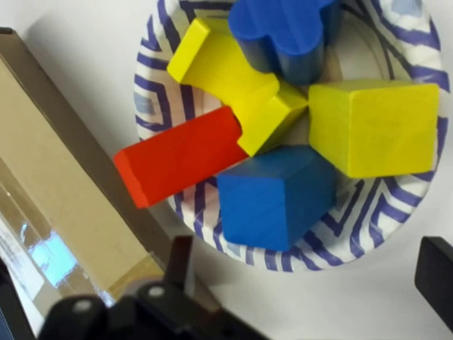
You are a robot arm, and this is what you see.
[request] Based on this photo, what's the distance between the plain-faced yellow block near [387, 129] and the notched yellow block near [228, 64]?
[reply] approx 8.6 cm
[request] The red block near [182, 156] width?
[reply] 2.8 cm
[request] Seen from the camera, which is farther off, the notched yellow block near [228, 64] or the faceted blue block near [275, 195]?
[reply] The notched yellow block is further away.
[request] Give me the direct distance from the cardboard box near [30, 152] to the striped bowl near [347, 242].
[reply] Looks like 17.8 cm.
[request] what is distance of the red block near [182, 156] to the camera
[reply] I'd say 18.9 cm.
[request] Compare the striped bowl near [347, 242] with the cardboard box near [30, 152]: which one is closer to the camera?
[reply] The striped bowl.
